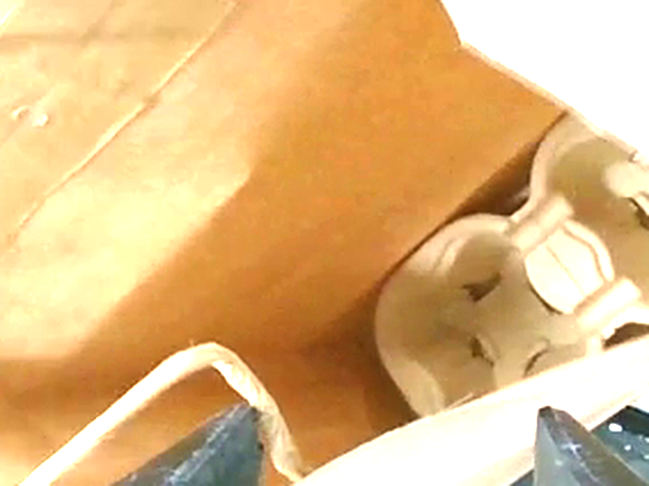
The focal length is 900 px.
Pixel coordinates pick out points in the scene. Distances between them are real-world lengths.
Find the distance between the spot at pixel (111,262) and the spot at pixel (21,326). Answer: About 3.7 cm
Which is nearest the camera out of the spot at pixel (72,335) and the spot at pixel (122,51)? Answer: The spot at pixel (122,51)
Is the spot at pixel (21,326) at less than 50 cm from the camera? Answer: Yep
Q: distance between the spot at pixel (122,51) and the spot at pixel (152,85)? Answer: About 1.6 cm
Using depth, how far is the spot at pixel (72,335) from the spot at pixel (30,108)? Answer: About 10.0 cm
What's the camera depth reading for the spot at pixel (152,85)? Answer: About 25.3 cm
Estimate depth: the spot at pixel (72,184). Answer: About 27.2 cm
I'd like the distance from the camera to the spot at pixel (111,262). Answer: About 30.2 cm
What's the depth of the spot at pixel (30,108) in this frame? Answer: About 24.2 cm
